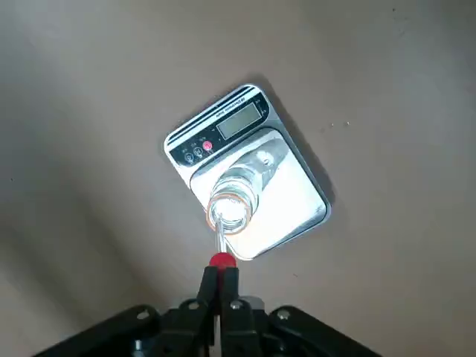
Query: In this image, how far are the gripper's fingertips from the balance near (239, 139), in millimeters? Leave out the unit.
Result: 233
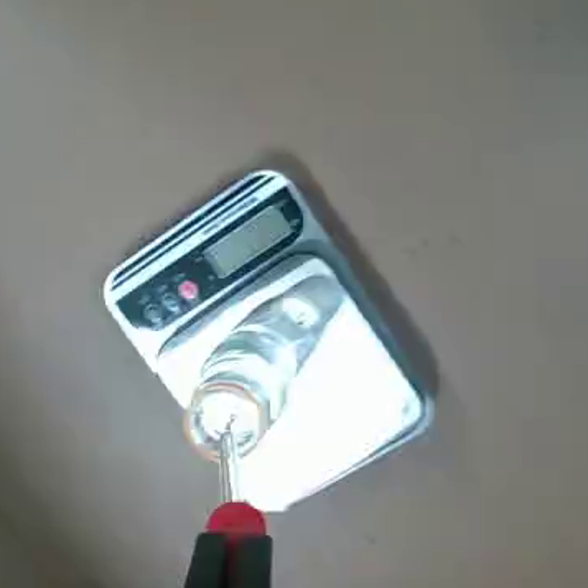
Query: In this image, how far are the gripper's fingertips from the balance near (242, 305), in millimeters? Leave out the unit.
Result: 272
